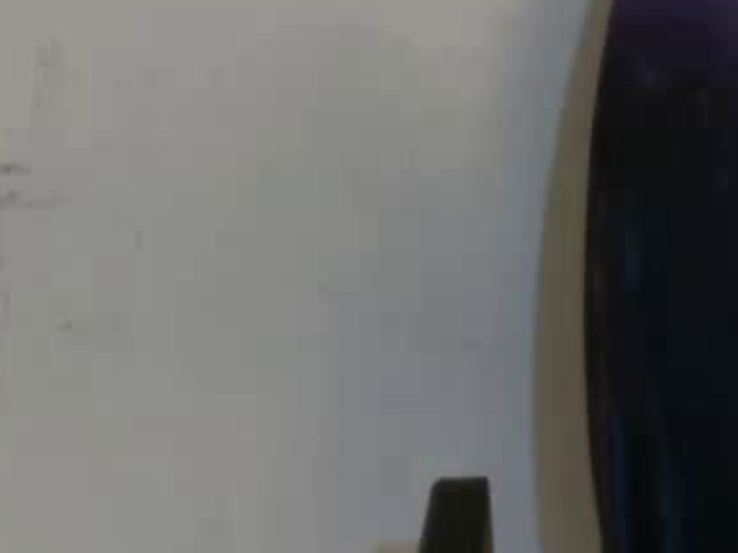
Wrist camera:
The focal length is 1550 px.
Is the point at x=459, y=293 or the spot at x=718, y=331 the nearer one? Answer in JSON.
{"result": "spot at x=718, y=331"}
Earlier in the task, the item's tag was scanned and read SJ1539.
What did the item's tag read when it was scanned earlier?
SJ1539
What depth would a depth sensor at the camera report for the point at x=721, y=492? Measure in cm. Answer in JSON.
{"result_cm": 21.4}
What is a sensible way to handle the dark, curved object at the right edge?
Approach slowly and grip gently
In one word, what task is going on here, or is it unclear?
Unclear
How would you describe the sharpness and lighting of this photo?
Blurry and dim
